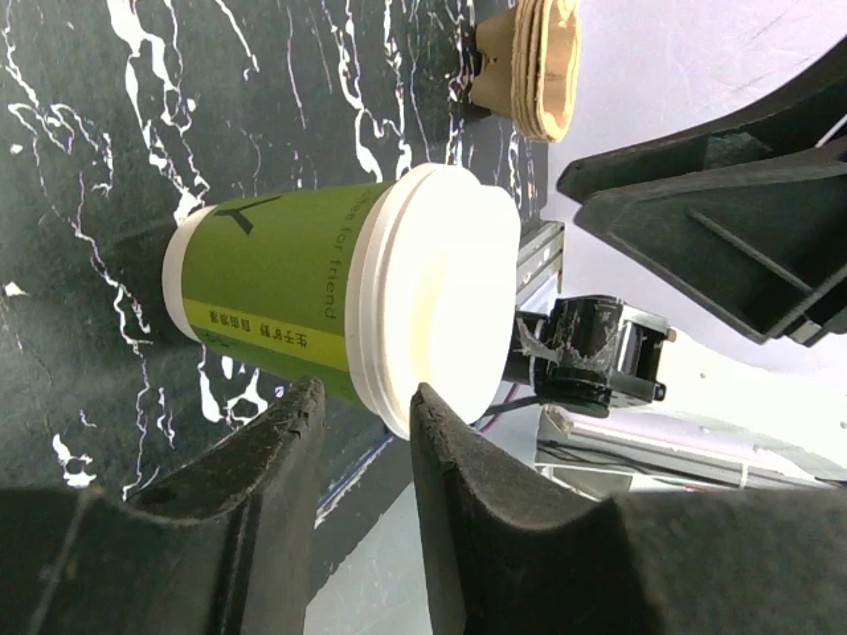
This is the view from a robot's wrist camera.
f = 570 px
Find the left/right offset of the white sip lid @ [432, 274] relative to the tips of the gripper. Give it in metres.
0.019 metres to the right.

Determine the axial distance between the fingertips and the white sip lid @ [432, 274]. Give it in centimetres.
About 3.0 centimetres.

